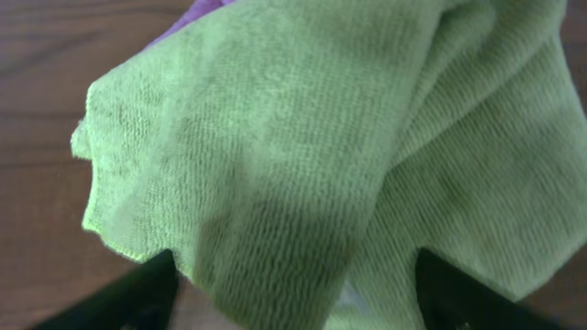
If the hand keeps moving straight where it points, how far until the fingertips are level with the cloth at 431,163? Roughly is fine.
3 centimeters.
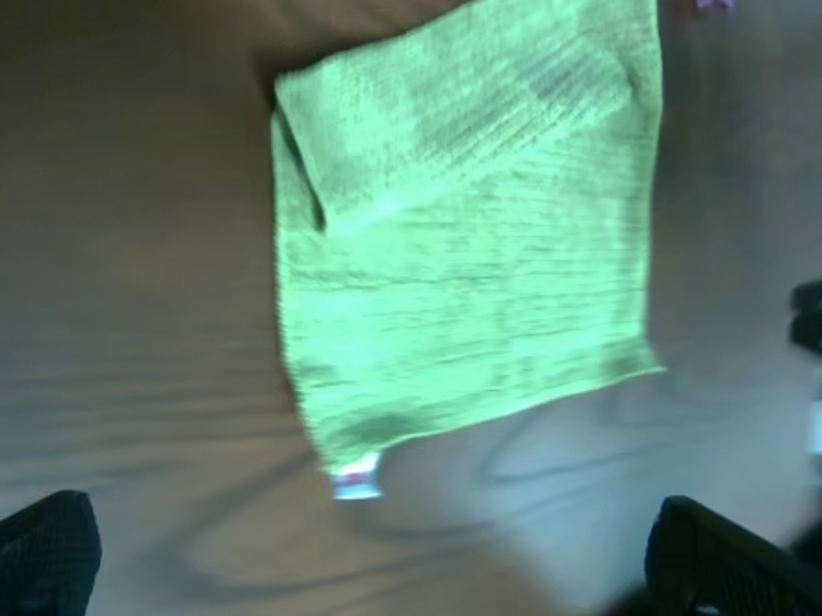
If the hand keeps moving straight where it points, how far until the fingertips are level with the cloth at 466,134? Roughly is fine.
27 centimeters.
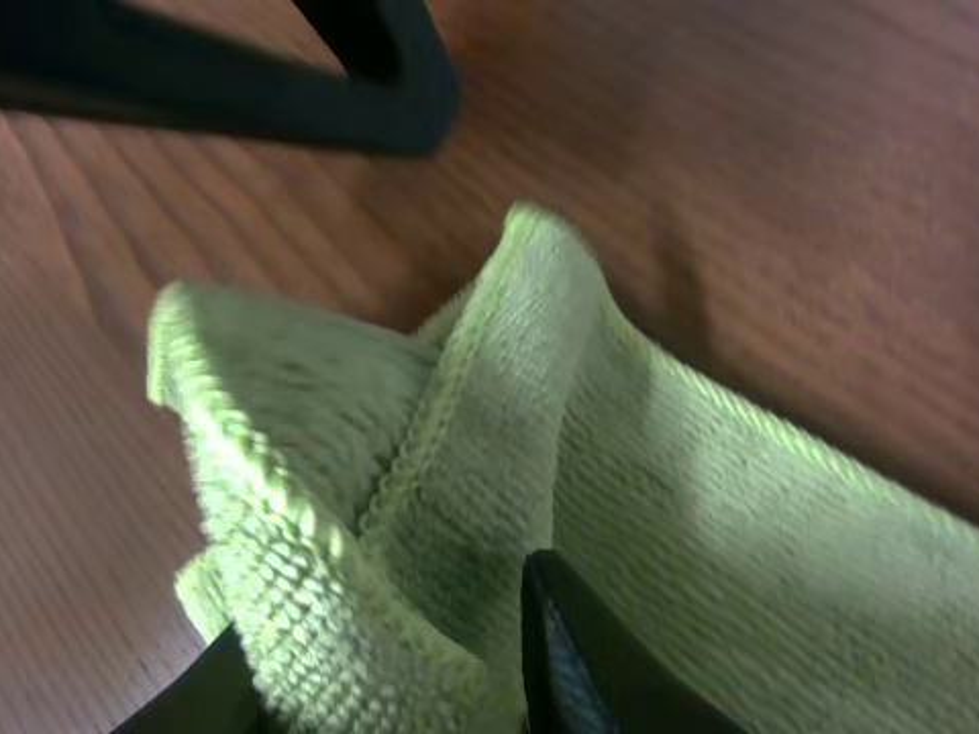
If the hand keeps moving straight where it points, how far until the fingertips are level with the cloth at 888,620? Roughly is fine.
2 centimeters.
